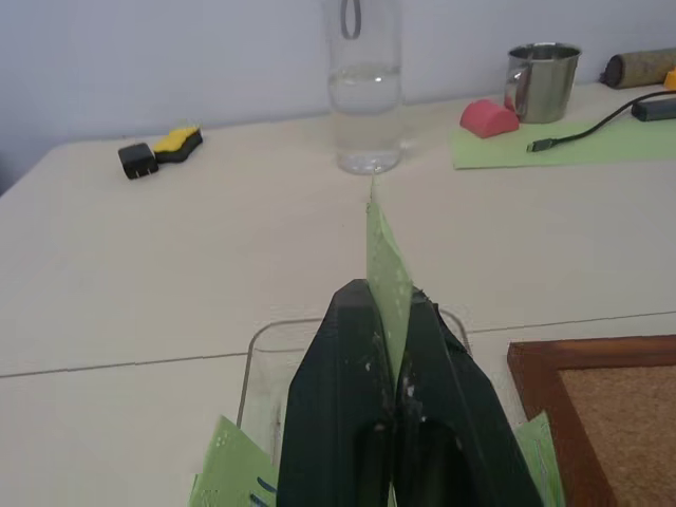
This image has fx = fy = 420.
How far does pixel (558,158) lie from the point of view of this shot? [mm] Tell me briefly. The distance from the camera to pixel (558,158) is 418 mm.
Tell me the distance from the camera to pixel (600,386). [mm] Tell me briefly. Along the camera's viewing axis, pixel (600,386) is 210 mm out.
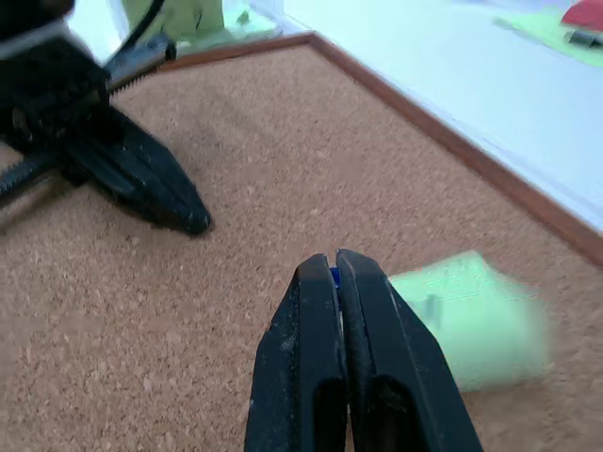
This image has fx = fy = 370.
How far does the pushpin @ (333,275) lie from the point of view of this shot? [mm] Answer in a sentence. The distance from the camera to the pushpin @ (333,275) is 87 mm.
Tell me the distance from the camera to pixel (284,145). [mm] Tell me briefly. Along the camera's viewing axis, pixel (284,145) is 220 mm out.
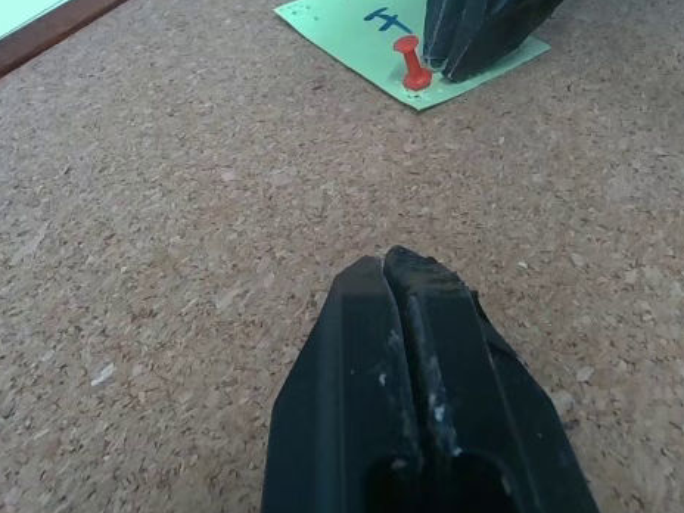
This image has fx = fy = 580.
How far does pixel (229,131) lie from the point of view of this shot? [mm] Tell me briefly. The distance from the camera to pixel (229,131) is 146 mm.
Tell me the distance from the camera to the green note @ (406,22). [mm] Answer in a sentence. Along the camera's viewing axis, the green note @ (406,22) is 175 mm out.
